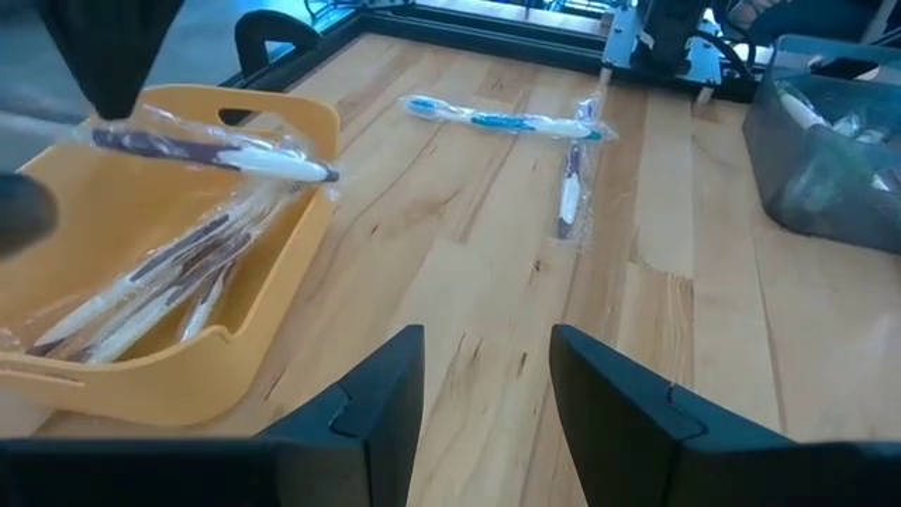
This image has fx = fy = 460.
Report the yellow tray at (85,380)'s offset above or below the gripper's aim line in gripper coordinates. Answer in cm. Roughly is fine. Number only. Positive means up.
-5
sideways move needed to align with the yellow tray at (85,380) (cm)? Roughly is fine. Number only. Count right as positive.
-15
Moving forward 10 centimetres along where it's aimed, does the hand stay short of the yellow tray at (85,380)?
no
